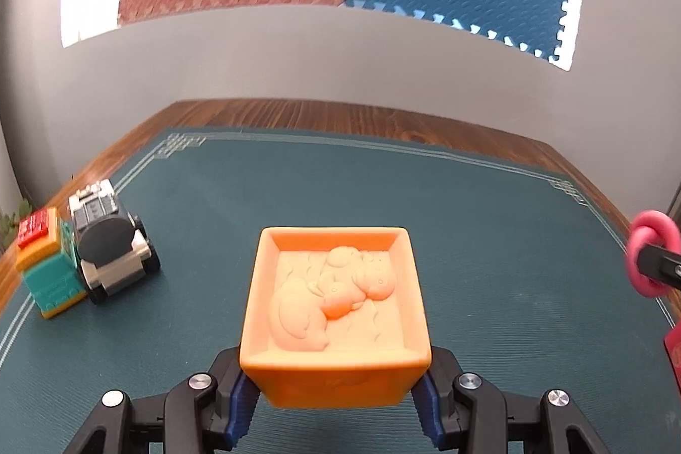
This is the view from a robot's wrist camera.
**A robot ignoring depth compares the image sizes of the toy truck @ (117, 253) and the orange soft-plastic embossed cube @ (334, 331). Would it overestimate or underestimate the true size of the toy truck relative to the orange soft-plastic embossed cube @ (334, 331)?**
underestimate

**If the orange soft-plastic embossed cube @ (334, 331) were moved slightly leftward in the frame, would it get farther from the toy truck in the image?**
no

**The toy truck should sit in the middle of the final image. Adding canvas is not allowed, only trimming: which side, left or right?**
right

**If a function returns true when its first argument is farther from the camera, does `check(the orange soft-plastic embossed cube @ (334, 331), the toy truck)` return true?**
no

